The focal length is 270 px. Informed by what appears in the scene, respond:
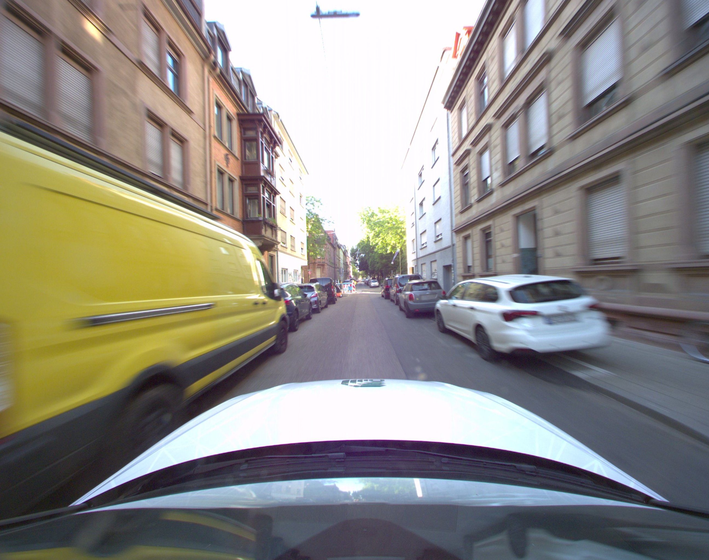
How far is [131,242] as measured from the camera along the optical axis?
2.15 m

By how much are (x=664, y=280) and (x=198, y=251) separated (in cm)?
771

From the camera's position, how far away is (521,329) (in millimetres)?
4190

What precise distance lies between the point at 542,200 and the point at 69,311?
10.1 m

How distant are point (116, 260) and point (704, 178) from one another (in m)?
8.09

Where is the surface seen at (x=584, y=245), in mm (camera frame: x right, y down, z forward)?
(5686, -819, 6690)

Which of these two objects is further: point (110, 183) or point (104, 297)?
point (110, 183)

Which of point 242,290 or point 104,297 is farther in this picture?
point 242,290

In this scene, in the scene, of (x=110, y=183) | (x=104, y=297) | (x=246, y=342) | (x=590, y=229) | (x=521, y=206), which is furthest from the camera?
(x=521, y=206)

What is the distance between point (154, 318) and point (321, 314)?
10.1 meters

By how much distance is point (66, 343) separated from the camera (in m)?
1.61

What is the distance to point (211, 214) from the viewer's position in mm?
3626

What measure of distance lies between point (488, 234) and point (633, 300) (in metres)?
7.19

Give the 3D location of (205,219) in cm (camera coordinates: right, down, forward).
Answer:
(-192, -72, 330)

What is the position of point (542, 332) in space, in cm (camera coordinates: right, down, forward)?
(287, 84, 417)

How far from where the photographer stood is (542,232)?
8113 millimetres

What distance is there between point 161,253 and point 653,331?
7.95 m

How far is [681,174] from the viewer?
4591mm

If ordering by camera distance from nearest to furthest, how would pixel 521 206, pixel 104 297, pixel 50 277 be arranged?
pixel 50 277
pixel 104 297
pixel 521 206

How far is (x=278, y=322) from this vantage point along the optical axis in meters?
5.59

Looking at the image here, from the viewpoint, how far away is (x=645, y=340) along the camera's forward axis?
16.9 ft

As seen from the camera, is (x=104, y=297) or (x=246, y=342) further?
(x=246, y=342)

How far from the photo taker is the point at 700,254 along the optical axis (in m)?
4.51
